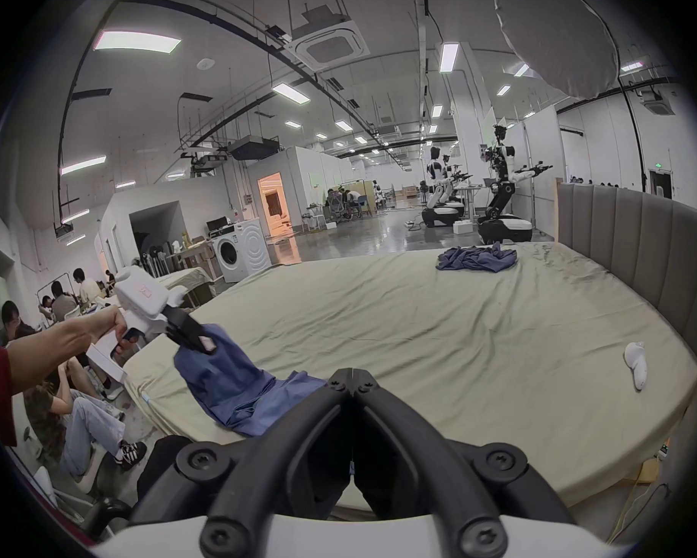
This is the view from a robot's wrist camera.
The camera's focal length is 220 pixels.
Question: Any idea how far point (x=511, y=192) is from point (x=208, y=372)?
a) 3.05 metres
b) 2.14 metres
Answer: a)

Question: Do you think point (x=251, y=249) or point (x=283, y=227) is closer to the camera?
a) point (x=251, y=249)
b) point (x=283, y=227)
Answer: a)

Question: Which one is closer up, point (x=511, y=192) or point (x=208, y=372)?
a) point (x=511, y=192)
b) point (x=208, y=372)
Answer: b)

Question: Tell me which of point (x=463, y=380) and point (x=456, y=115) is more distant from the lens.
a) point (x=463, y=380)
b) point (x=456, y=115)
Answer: b)

